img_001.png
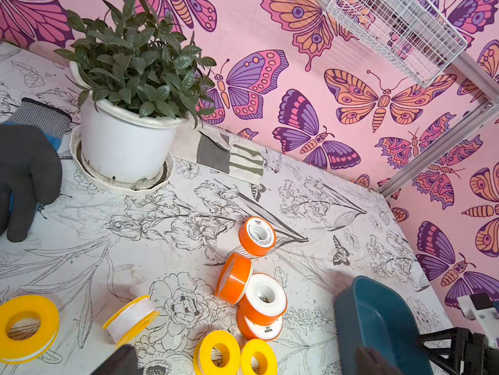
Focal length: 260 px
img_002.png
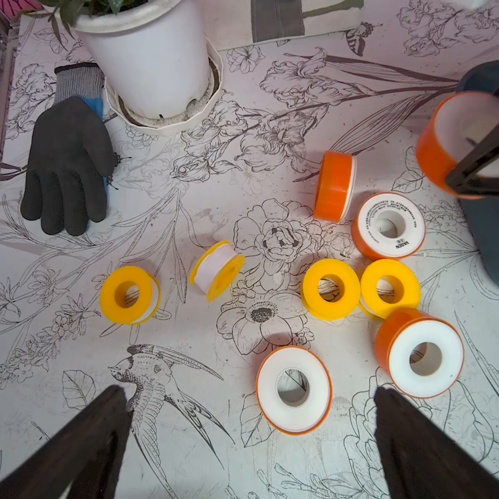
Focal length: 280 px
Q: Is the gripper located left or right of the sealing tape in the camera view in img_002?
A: left
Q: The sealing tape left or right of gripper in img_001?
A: left
